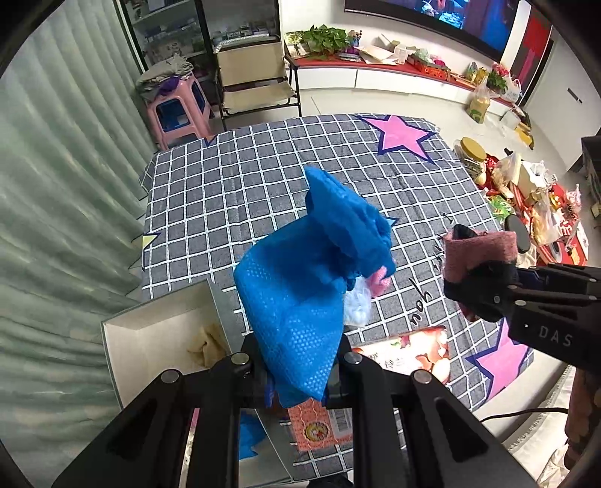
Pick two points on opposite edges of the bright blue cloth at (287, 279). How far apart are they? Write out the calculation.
Real size ≈ 4.1 cm
Opposite edges: (244, 255), (342, 311)
Size in pixels = √((342 − 244)² + (311 − 255)²) = 113 px
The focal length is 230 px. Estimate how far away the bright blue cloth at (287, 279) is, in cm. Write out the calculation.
Depth = focal length × real size ÷ size in pixels = 230 × 4.1 ÷ 113 = 8.3 cm
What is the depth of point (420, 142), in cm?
50.5
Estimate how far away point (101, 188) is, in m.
0.718
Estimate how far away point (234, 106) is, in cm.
104.5
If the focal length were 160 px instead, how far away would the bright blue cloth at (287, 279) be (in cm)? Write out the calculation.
Depth = focal length × real size ÷ size in pixels = 160 × 4.1 ÷ 113 = 5.8 cm
